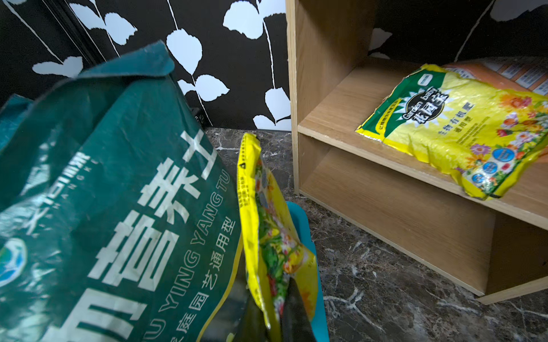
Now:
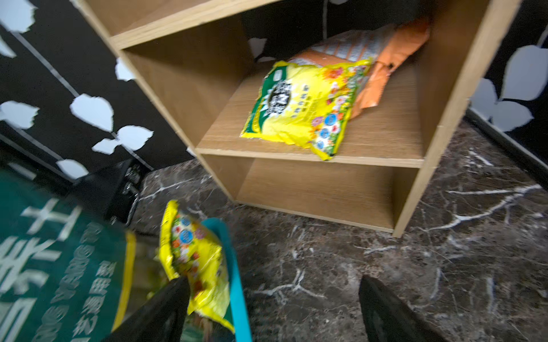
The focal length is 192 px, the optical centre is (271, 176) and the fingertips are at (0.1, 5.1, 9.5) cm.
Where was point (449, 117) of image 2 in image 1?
out of view
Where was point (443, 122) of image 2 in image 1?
out of view
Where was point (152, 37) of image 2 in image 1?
out of view
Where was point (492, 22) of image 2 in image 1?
out of view
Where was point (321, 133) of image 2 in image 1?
[485, 166]
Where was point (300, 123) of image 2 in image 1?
[453, 144]
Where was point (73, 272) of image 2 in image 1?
[206, 219]
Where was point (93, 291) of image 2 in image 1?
[217, 246]
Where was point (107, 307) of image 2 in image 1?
[224, 268]
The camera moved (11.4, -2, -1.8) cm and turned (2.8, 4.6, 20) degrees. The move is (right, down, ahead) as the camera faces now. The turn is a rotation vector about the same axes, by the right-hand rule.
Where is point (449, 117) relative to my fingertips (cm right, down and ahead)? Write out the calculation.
Same point in image 1: out of view, so can't triangulate
Estimated depth ≈ 14.6 cm
Right of the camera ≈ 13.6 cm
Down from the camera ≈ -4.2 cm
From the fingertips = (right, down, depth) − fingertips = (13.6, -4.2, 14.6) − (0.1, 5.1, 9.5) = (13.5, -9.3, 5.1) cm
Would the fingertips close on that exact spot? no
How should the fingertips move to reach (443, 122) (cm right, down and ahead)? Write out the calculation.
Same point in image 1: out of view, so can't triangulate
Estimated depth ≈ 15.0 cm
Right of the camera ≈ 13.5 cm
Down from the camera ≈ -3.9 cm
From the fingertips = (right, down, depth) − fingertips = (13.5, -3.9, 15.0) − (0.1, 5.1, 9.5) = (13.4, -9.0, 5.5) cm
Would the fingertips close on that exact spot? no
